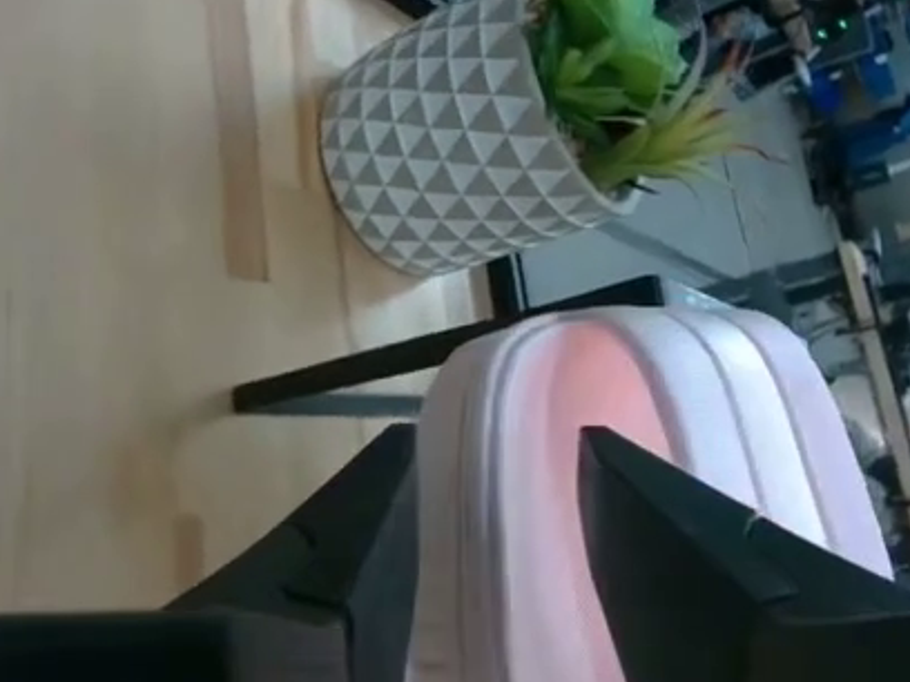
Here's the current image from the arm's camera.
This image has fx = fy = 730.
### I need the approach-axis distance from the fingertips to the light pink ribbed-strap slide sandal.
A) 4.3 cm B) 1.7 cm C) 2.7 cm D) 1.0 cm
A)

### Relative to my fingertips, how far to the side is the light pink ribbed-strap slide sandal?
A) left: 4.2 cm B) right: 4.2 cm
B)

